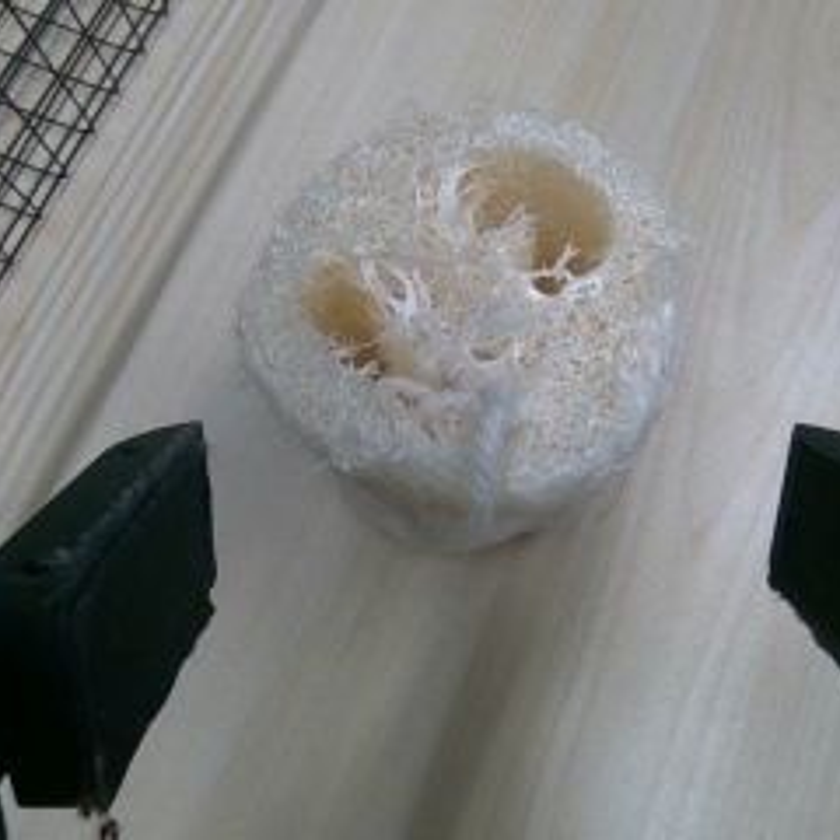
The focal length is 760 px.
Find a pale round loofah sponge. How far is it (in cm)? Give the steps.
Location: (456, 330)
Edges: (320, 447), (637, 183)
Span in pixels = sqrt((637 - 320)**2 + (447 - 183)**2) = 413 px
Physical span ~ 5.7 cm
Depth = focal length * physical span / span in pixels = 760 * 5.7 / 413 = 10.5 cm
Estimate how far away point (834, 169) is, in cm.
19.2
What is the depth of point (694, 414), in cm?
17.7
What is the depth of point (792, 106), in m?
0.197
